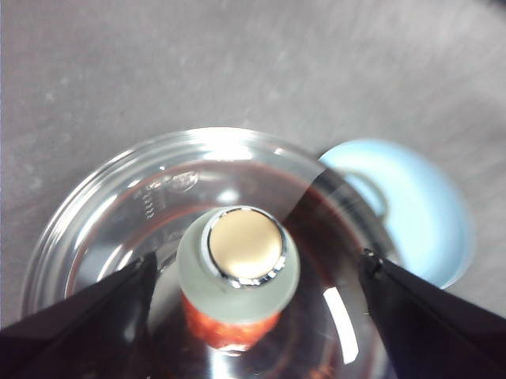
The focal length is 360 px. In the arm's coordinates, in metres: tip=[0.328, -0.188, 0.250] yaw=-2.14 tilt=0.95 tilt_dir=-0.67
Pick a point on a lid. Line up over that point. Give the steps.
Lid: pixel (134, 208)
Where the gripper would land: (240, 314)
Gap right in the image ≈ -0.080 m
Gap up in the image ≈ 0.091 m
Image right, in the arm's axes = (cos(yaw), sin(yaw)) = (cos(-2.14), sin(-2.14)) = (-0.539, -0.842)
Image up, in the arm's axes = (-sin(yaw), cos(yaw)) = (0.842, -0.539)
Move = gap right × image right + gap up × image up = -0.080 × (-0.539, -0.842) + 0.091 × (0.842, -0.539) = (0.120, 0.018) m
Goal = tip + move = (0.328, -0.188) + (0.120, 0.018) = (0.448, -0.170) m
Length of the move = √(0.120² + 0.018²) = 0.121 m
Lined up already (within 0.02 m)? 0.121 ≥ 0.02, so no
